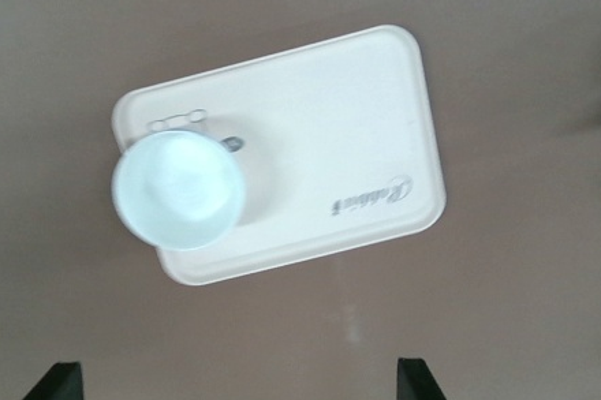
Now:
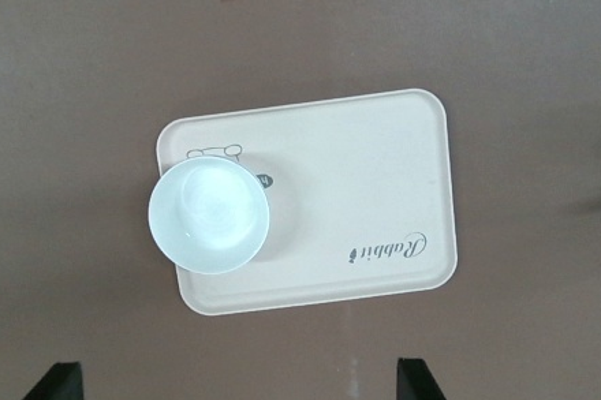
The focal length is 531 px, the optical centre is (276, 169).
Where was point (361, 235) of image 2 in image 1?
[342, 186]
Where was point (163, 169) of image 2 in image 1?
[124, 145]
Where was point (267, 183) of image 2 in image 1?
[237, 146]
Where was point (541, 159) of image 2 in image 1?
[524, 83]
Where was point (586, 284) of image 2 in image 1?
[578, 206]
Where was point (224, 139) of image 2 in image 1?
[185, 106]
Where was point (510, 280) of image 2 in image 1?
[500, 211]
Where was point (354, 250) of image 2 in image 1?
[337, 202]
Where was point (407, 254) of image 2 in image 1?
[393, 199]
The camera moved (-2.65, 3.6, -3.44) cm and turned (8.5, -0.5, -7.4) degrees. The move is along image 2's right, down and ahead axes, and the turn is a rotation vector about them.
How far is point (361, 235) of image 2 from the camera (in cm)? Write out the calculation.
Match in image 1: (342, 186)
Lens distortion: small
Without the rotation = (342, 186) rotated by (-8.5, 0.5, 7.4) degrees = (340, 275)
Disparity in y = 275 - 235 = 40 px
Pixels from centre = 275 - 169 = 106 px
Depth = (focal length * move down - pixels from centre * move ahead) / disparity = (531 * 3.6 - 106 * (-3.44)) / 40 = (1911.6 - (-364.64)) / 40 = 2276.24 / 40 = 56.9 cm
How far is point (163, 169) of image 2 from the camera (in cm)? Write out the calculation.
Match in image 1: (124, 145)
Lens distortion: small
Without the rotation = (124, 145) rotated by (-8.5, 0.5, 7.4) degrees = (128, 205)
Disparity in y = 205 - 169 = 36 px
Pixels from centre = 205 - 169 = 36 px
Depth = (focal length * move down - pixels from centre * move ahead) / disparity = (531 * 3.6 - 36 * (-3.44)) / 36 = (1911.6 - (-123.84)) / 36 = 2035.44 / 36 = 56.5 cm
